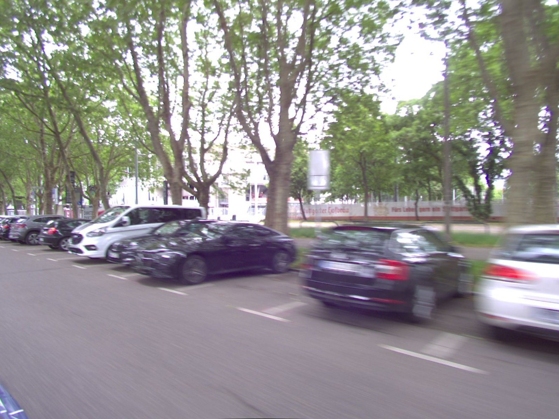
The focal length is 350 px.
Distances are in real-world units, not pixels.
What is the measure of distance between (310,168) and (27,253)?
11568 mm

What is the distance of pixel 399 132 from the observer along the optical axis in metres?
34.0

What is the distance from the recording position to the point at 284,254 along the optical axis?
32.0 feet

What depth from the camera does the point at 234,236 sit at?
8.49 metres

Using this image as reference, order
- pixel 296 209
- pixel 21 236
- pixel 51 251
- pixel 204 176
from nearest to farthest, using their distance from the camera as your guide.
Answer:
pixel 51 251
pixel 21 236
pixel 204 176
pixel 296 209

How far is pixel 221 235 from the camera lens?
33.2ft

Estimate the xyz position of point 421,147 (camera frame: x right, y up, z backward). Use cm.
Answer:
(1625, 694, -4085)

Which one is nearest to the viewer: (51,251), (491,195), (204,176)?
(51,251)

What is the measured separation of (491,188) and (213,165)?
2480 cm

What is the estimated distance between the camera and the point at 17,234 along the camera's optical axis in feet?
56.6

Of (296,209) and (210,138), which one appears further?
(296,209)

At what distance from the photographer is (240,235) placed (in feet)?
34.0

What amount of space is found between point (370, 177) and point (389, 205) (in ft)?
14.0

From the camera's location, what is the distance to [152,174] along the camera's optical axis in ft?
145

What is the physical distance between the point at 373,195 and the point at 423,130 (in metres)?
19.9

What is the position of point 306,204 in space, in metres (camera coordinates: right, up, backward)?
(4.52, 0.80, -58.74)

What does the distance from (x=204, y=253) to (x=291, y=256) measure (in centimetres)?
291

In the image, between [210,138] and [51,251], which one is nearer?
[51,251]

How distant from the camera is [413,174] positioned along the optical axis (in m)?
35.2

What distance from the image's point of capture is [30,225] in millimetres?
17579

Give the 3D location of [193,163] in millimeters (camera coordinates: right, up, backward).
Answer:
(-6602, 3369, -26345)

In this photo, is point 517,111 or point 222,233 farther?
point 222,233

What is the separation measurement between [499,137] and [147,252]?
110 ft
